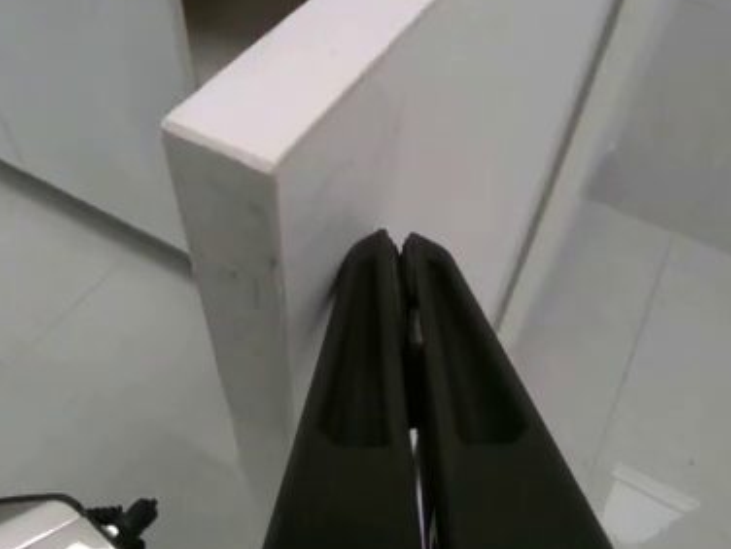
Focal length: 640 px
I'm trying to figure out if the spot at pixel x=107, y=429 or the spot at pixel x=164, y=14 is closer to the camera. Which?
spot at pixel x=164, y=14
What depth does the camera see the spot at pixel x=607, y=477 at (inches)? Just the number.
32.2
More than 80 inches between the camera and the spot at pixel x=665, y=468? Write 1 for yes and 0 for no.
0
